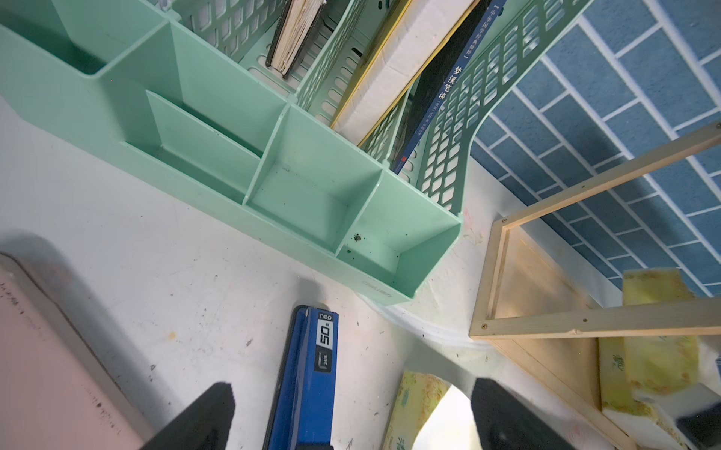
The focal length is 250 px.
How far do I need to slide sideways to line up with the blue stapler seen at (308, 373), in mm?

Roughly 30mm left for the blue stapler seen at (308, 373).

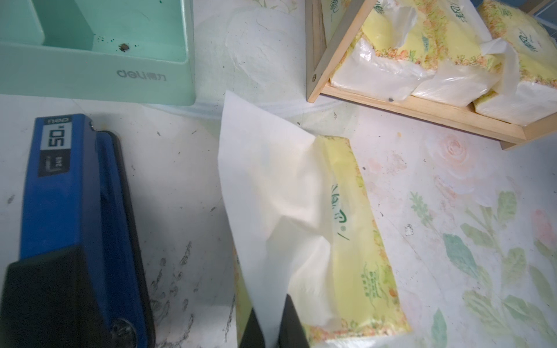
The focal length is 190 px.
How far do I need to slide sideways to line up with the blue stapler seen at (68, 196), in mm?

Roughly 101mm left for the blue stapler seen at (68, 196).

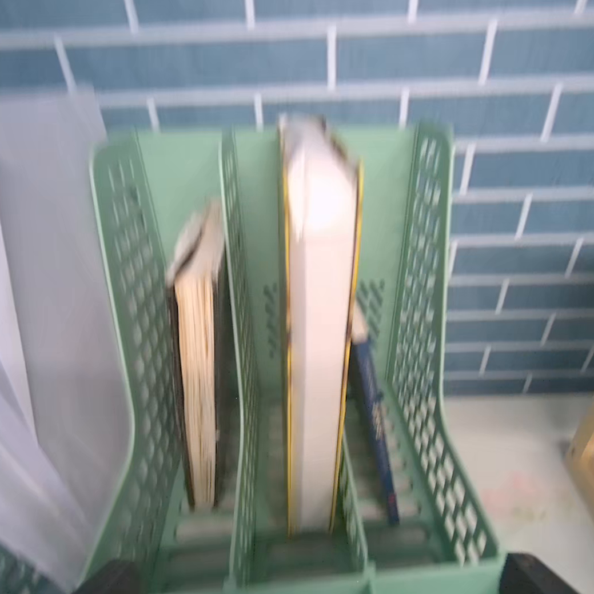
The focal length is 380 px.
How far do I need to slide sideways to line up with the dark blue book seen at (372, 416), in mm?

Roughly 36mm right for the dark blue book seen at (372, 416).

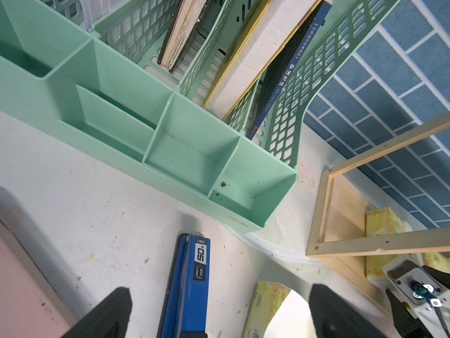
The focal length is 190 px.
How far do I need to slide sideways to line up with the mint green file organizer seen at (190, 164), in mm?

Roughly 38mm left for the mint green file organizer seen at (190, 164).

